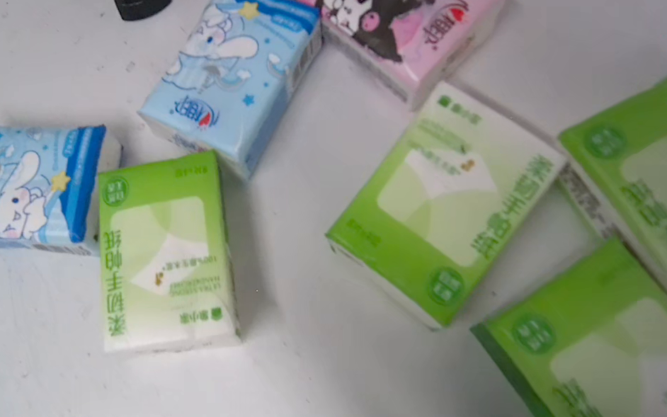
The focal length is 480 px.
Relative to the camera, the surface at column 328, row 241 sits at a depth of 189 mm.
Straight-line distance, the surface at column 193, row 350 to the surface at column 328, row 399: 59 mm.
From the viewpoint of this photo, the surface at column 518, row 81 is 233 mm away.
